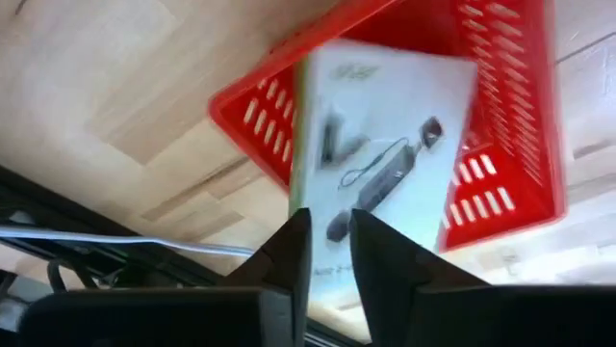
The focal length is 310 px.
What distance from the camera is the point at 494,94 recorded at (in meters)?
0.16

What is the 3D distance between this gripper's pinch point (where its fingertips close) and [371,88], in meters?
0.06

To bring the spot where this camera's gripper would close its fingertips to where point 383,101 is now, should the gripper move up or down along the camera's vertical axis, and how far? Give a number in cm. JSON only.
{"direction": "up", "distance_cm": 4.8}

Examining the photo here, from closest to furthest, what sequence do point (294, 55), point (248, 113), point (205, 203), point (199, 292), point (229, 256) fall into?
point (199, 292)
point (294, 55)
point (248, 113)
point (205, 203)
point (229, 256)

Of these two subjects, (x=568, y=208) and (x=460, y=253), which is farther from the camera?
(x=460, y=253)

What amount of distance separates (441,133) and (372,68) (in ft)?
0.15

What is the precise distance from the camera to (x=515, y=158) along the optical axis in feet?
0.59

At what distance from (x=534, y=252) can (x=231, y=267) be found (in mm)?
308

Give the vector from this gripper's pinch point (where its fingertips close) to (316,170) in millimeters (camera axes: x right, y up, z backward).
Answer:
(-7, 19, -19)

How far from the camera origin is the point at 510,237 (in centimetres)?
29.8

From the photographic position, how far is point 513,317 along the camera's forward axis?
0.122ft

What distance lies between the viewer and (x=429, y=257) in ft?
0.24

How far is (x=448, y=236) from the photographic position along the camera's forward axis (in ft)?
0.63

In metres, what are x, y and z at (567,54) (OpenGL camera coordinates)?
(0.140, 0.063, -0.166)

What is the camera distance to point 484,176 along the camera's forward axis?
0.631 feet

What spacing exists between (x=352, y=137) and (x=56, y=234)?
271 millimetres

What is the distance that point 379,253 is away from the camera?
81mm

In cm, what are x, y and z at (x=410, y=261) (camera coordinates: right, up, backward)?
(2.3, -2.0, -7.0)

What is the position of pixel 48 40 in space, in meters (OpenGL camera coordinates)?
(-0.141, 0.072, -0.170)

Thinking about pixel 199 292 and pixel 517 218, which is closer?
pixel 199 292

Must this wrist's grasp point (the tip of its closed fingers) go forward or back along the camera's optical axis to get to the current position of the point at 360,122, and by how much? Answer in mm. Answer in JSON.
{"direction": "forward", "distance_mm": 20}

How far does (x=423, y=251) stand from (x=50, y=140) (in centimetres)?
25.2

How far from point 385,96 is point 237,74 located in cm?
8.8

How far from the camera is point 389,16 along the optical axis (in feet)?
0.51

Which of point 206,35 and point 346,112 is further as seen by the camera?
point 206,35

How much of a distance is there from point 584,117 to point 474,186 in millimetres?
81

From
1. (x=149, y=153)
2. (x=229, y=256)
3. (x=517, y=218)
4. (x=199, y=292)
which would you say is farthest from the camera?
(x=229, y=256)
